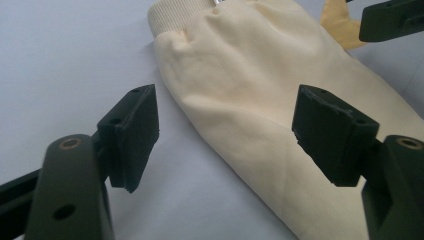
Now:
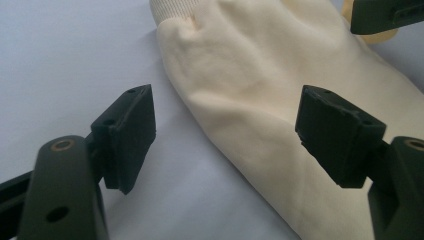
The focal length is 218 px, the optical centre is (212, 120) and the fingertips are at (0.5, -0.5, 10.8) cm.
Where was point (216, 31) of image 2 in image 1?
[205, 42]
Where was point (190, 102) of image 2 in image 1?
[184, 105]
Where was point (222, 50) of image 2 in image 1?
[211, 59]
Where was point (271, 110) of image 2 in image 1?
[258, 111]
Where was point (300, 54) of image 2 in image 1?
[281, 60]
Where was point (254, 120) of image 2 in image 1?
[242, 120]
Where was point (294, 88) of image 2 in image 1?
[278, 91]
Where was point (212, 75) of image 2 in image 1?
[202, 80]
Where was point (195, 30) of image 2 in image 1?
[187, 42]
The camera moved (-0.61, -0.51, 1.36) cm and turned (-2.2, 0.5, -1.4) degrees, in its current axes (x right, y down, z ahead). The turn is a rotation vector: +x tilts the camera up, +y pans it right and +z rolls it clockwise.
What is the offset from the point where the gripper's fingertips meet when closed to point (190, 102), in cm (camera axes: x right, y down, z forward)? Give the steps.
Same point in image 1: (184, 105)
Lens distortion: small
Corrected for the turn = (184, 105) rotated by (2.2, -0.5, 1.4) degrees = (182, 96)
Shift in x = 182 - 190 = -8 px, too small to triangulate
Depth ≈ 10.7 cm
Right of the camera = (x - centre x) · depth / focal length = (190 - 212) · 10.7 / 218 = -1.1 cm
Down from the camera = (y - centre y) · depth / focal length = (102 - 120) · 10.7 / 218 = -0.9 cm
From the fingertips = (right, down, depth) - fingertips = (-1.1, -0.9, 10.7) - (0.5, -0.5, 10.8) = (-1.6, -0.4, -0.1) cm
Would the fingertips close on that exact spot? yes
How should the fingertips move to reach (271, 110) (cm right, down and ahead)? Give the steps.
Same point in image 1: (258, 111)
Lens distortion: small
Corrected for the turn = (258, 111) rotated by (2.2, -0.5, 1.4) degrees = (256, 104)
Shift in x = 256 - 271 = -15 px
Pixels from centre = 256 - 212 = 44 px
Depth = (focal length · move right - pixels from centre · move ahead) / shift = (218 · (-0.61) - 44 · 1.36) / (-15) = (-132.98 - 59.84) / (-15) = -192.82 / (-15) = 12.9 cm
Right of the camera = (x - centre x) · depth / focal length = (271 - 212) · 12.9 / 218 = 3.5 cm
Down from the camera = (y - centre y) · depth / focal length = (110 - 120) · 12.9 / 218 = -0.6 cm
From the fingertips = (right, down, depth) - fingertips = (3.5, -0.6, 12.9) - (0.5, -0.5, 10.8) = (3.0, -0.1, 2.1) cm
Would the fingertips close on that exact spot? no
